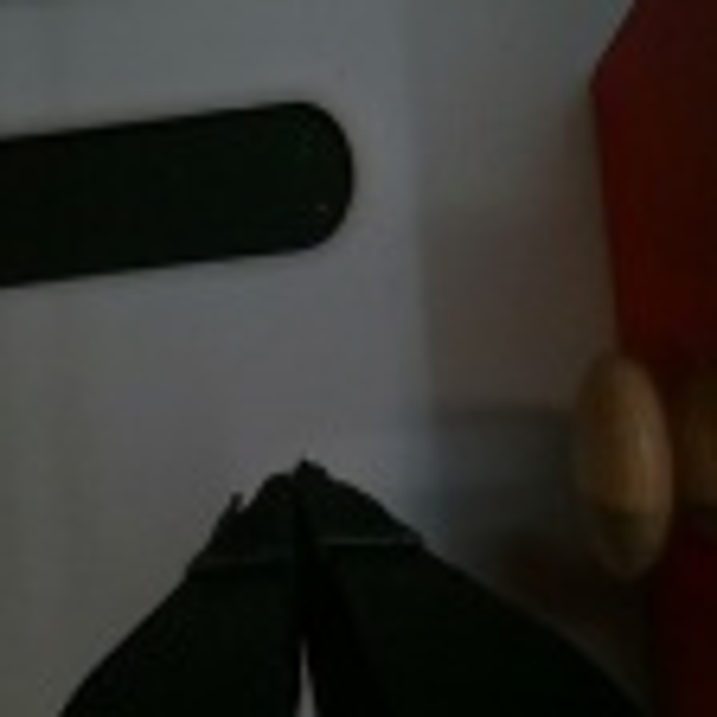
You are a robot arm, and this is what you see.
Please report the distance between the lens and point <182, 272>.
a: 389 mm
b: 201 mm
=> b: 201 mm
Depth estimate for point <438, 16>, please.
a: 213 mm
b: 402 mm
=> a: 213 mm
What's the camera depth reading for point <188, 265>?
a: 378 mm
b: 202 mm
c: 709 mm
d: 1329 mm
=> b: 202 mm
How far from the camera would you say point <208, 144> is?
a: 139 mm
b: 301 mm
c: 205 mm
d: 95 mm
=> c: 205 mm
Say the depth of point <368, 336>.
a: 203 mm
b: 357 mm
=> a: 203 mm
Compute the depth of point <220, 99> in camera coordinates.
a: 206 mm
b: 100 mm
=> a: 206 mm
